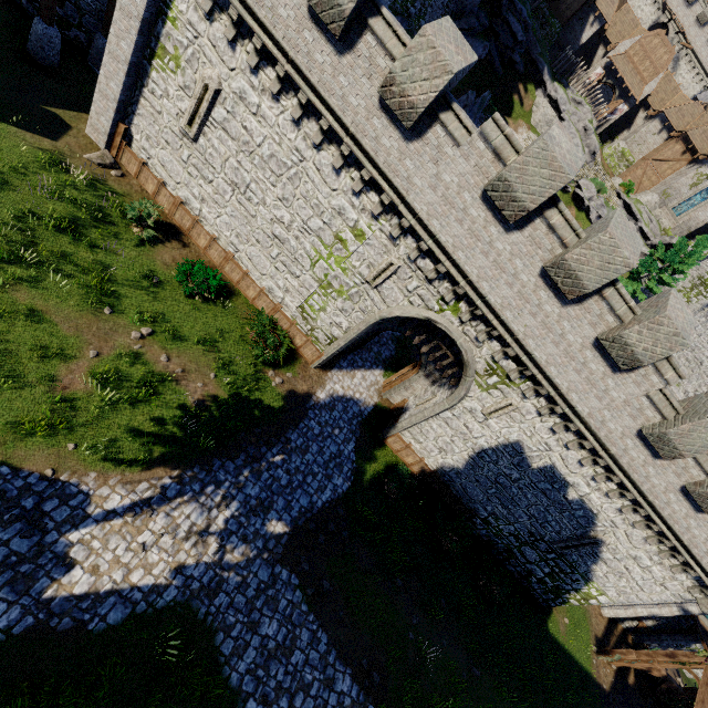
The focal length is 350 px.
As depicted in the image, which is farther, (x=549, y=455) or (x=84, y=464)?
(x=549, y=455)

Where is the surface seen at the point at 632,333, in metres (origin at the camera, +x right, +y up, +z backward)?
(8.31, 0.61, -10.57)

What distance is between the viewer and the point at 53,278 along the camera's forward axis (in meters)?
11.2

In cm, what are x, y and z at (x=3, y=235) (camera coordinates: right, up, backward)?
(-1065, 362, -1077)

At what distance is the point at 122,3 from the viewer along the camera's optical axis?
453 inches

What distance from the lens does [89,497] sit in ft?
30.3

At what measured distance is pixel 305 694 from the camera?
9867 millimetres

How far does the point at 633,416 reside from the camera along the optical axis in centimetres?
1240

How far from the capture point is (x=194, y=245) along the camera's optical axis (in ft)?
51.8

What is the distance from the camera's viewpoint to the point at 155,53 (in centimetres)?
1242

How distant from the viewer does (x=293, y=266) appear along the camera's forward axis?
1480 cm

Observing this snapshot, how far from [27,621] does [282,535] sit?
21.3 feet

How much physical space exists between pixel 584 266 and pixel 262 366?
11.9 meters

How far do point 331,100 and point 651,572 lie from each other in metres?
23.5

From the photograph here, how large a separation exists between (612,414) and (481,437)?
499 cm

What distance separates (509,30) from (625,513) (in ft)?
130

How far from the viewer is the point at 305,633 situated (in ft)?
35.4

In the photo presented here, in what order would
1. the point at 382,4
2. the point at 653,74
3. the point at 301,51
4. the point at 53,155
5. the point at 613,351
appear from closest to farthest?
the point at 382,4, the point at 301,51, the point at 613,351, the point at 53,155, the point at 653,74

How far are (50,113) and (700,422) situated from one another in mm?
25686

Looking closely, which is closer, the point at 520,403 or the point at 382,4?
the point at 382,4

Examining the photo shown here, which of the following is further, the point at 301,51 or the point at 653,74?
the point at 653,74

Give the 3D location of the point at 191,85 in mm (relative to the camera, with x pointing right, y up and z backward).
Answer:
(-5737, 9496, -12531)

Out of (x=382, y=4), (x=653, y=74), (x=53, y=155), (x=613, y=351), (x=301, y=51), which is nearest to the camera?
(x=382, y=4)
